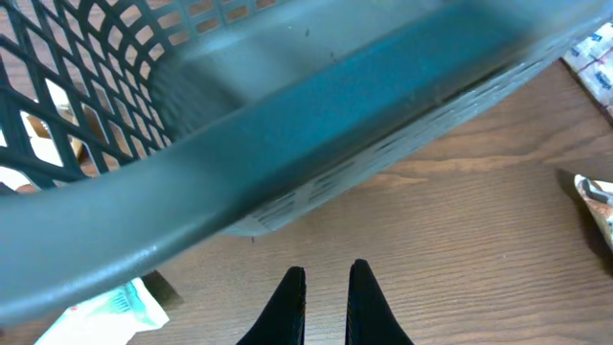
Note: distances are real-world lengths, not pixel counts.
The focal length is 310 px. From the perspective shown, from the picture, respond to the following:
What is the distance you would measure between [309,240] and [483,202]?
0.19 meters

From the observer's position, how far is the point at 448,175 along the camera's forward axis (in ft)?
1.13

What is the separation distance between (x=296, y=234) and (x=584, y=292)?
0.961 feet

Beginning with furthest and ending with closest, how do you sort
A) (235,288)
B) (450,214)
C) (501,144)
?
(501,144) → (450,214) → (235,288)

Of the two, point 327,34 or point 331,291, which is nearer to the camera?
point 331,291

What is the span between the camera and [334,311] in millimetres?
294

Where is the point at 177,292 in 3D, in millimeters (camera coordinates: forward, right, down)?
(293, -124, 114)

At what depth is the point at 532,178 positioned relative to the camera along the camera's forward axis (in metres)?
0.35

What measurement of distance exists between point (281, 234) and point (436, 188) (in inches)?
6.89

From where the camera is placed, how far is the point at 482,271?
31.1cm

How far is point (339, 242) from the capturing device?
1.034 ft

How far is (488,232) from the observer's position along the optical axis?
1.063 feet

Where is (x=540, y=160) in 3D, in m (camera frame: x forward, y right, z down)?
(0.354, 0.267, -0.014)

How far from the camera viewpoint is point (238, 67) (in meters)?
0.35

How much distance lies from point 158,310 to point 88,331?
0.05 m

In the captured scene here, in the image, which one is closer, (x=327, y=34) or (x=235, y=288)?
(x=235, y=288)

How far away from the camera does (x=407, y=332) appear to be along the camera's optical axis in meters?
0.29

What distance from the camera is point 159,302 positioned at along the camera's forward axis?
0.29 m

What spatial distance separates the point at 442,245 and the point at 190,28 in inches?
13.94

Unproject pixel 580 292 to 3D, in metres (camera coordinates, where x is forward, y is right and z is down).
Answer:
(0.306, 0.271, 0.119)

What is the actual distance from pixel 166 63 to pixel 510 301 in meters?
0.43

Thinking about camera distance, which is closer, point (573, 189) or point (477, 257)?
point (477, 257)

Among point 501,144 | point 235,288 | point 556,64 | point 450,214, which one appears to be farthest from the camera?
point 556,64
